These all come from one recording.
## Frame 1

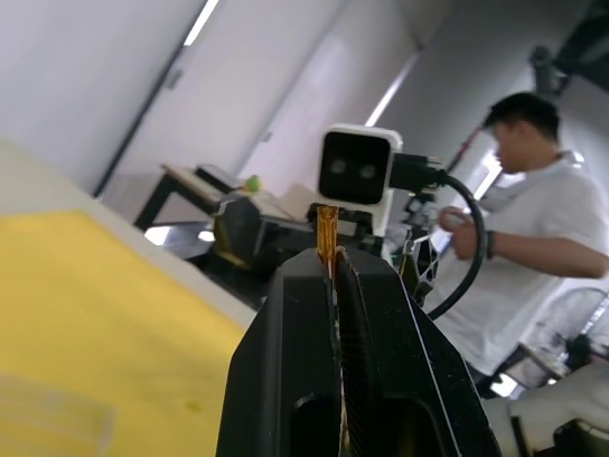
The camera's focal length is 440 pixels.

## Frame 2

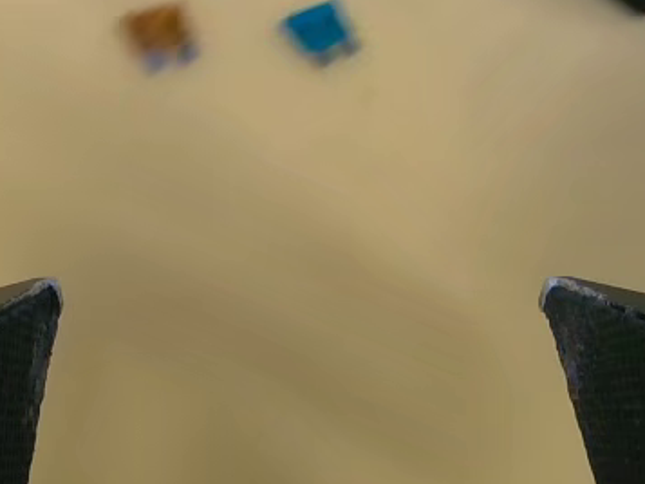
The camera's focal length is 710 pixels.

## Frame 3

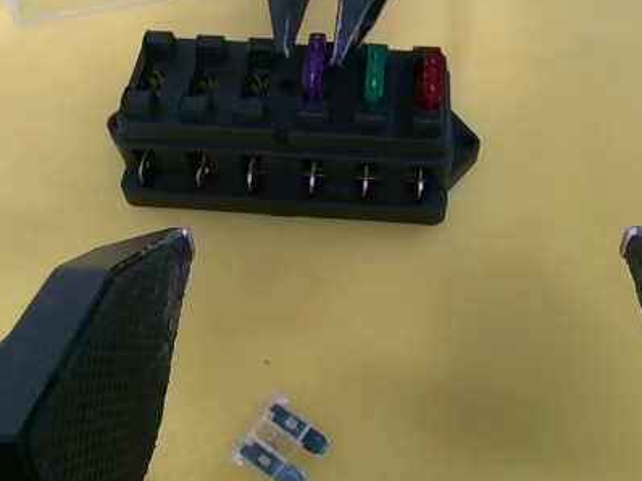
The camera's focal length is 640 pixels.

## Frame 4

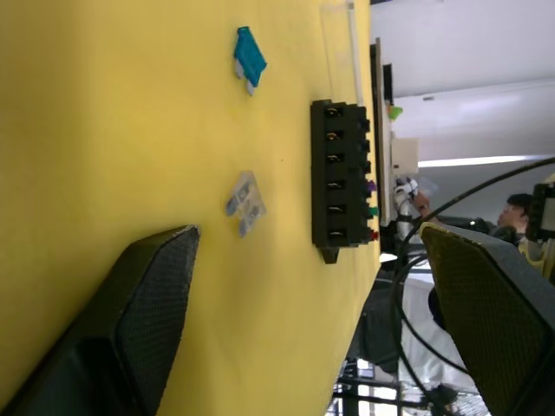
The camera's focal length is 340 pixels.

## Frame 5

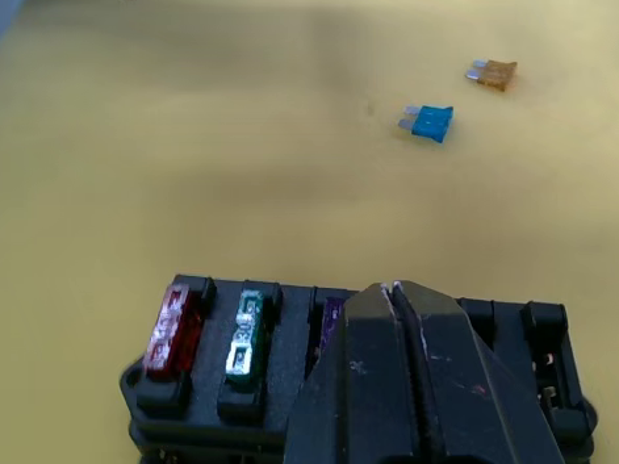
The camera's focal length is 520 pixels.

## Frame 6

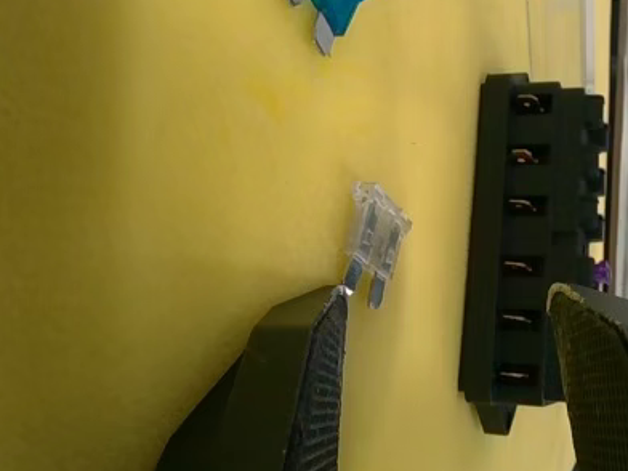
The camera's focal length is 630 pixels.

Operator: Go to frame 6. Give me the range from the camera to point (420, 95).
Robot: approx. 14 centimetres
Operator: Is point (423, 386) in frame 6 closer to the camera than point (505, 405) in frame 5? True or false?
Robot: false
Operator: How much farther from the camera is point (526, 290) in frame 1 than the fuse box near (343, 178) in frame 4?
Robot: 104 centimetres
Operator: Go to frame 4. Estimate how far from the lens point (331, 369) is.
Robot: approx. 23 centimetres
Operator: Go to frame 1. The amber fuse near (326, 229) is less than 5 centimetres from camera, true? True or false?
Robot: false
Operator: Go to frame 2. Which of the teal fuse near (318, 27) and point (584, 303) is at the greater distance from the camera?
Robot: the teal fuse near (318, 27)
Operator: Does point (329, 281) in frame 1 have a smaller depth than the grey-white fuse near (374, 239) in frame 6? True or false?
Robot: true
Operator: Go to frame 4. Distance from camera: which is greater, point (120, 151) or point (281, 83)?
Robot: point (281, 83)
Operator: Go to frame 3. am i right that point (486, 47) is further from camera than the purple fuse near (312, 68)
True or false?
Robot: true
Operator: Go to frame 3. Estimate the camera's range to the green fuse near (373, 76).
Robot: approx. 17 centimetres
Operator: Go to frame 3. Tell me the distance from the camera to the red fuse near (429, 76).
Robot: approx. 17 centimetres
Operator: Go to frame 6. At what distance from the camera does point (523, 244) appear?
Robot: approx. 17 centimetres
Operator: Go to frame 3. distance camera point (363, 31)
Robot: approx. 17 centimetres
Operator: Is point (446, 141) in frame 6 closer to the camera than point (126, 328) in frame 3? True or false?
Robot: false
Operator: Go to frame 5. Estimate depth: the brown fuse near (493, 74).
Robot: approx. 21 centimetres
